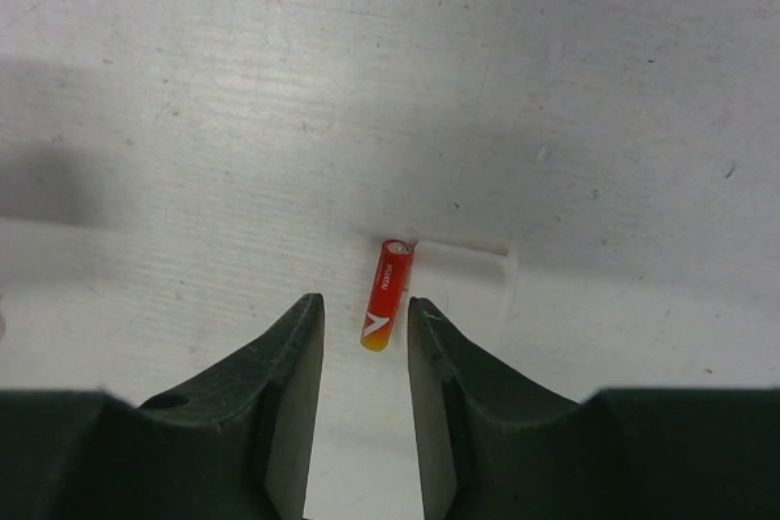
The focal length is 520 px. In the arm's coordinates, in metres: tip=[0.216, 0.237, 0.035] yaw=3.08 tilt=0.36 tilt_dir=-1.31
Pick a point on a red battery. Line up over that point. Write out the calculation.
Red battery: at (397, 254)
Where the gripper would land: (374, 252)
Error right in the picture ≈ 0.008 m
Error up in the picture ≈ 0.001 m
Picture right, in the arm's axes = (cos(yaw), sin(yaw)) = (cos(3.08), sin(3.08)) = (-0.998, 0.062)
Picture up, in the arm's axes = (-sin(yaw), cos(yaw)) = (-0.062, -0.998)
Move = error right · picture right + error up · picture up = 0.008 · (-0.998, 0.062) + 0.001 · (-0.062, -0.998) = (-0.008, -0.001) m
Target = tip + move = (0.216, 0.237) + (-0.008, -0.001) = (0.208, 0.236) m
Length of the move = √((-0.008)² + (-0.001)²) = 0.008 m
Lined up before moving (within 0.02 m)? 0.008 < 0.02, so yes
